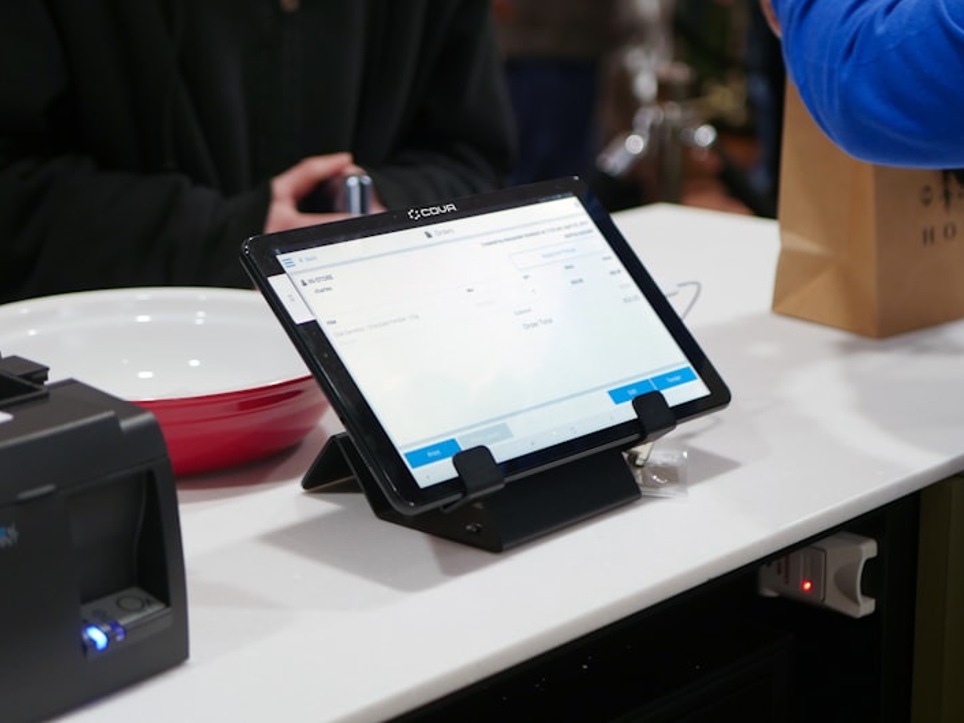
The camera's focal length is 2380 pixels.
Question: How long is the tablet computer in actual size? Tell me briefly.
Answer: Approximately 0.26 m.

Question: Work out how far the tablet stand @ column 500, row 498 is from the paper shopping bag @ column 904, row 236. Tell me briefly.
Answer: They're about 0.47 m apart.

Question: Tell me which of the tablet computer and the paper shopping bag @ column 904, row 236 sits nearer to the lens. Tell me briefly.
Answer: That would be the tablet computer.

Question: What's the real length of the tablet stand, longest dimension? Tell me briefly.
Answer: 0.19 m, roughly.

